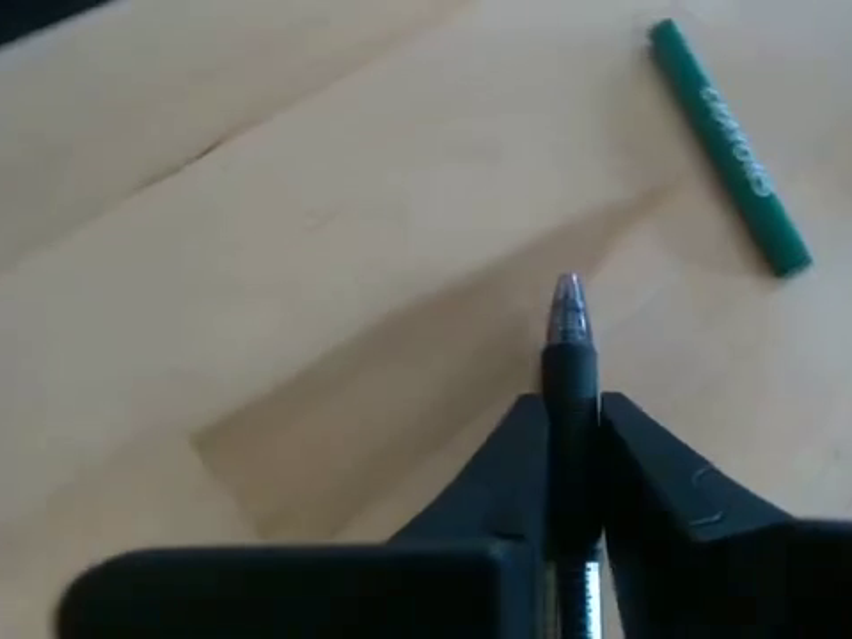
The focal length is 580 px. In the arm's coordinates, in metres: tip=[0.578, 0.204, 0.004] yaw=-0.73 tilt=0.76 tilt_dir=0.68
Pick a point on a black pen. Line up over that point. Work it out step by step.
Black pen: pixel (570, 362)
Going straight down, the gripper lands at: (566, 422)
Offset right in the image ≈ -0.005 m
Offset up in the image ≈ 0.003 m
Image right, in the arm's axes = (cos(yaw), sin(yaw)) = (cos(-0.73), sin(-0.73)) = (0.745, -0.667)
Image up, in the arm's axes = (-sin(yaw), cos(yaw)) = (0.667, 0.745)
Move = offset right × image right + offset up × image up = -0.005 × (0.745, -0.667) + 0.003 × (0.667, 0.745) = (-0.002, 0.006) m
New position = tip + move = (0.578, 0.204) + (-0.002, 0.006) = (0.576, 0.210) m
Length of the move = √((-0.002)² + 0.006²) = 0.006 m
Lined up before the move (within 0.02 m)? 0.006 < 0.02, so yes
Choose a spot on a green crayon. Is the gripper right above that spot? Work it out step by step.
Green crayon: pixel (730, 146)
Going straight down, the gripper lands at: (566, 422)
Offset right in the image ≈ 0.029 m
Offset up in the image ≈ 0.050 m
Image right, in the arm's axes = (cos(yaw), sin(yaw)) = (cos(-0.73), sin(-0.73)) = (0.745, -0.667)
Image up, in the arm's axes = (-sin(yaw), cos(yaw)) = (0.667, 0.745)
Move = offset right × image right + offset up × image up = 0.029 × (0.745, -0.667) + 0.050 × (0.667, 0.745) = (0.055, 0.018) m
New position = tip + move = (0.578, 0.204) + (0.055, 0.018) = (0.633, 0.222) m
Length of the move = √(0.055² + 0.018²) = 0.058 m
Lined up (within 0.02 m)? 0.058 ≥ 0.02, so no
